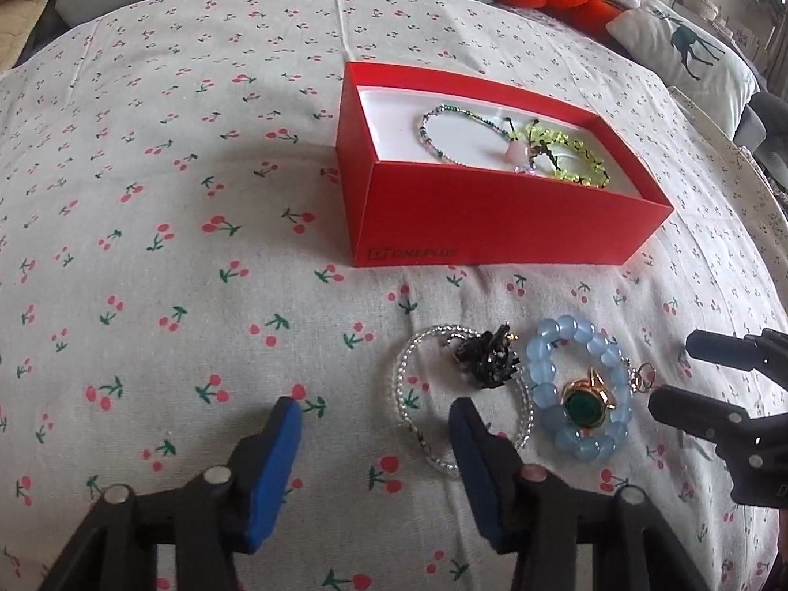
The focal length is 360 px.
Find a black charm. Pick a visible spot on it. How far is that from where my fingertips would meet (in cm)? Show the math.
Where the fingertips would meet: pixel (371, 411), depth ≈ 13.1 cm
Black charm: pixel (489, 355), depth ≈ 13.1 cm
Forward = object depth - fingertip depth = 13.1 - 13.1 = 0.0 cm
Right of the fingertips ≈ 4.5 cm
Down from the fingertips ≈ -2.1 cm
Straight-line distance = √(forward² + right² + down²) = √(0.0² + 4.5² + (-2.1)²) = 5.0 cm
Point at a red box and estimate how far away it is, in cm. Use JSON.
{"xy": [503, 225], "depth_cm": 14.1}
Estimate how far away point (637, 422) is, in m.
0.136
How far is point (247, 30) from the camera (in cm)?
24.5
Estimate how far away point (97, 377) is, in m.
0.109
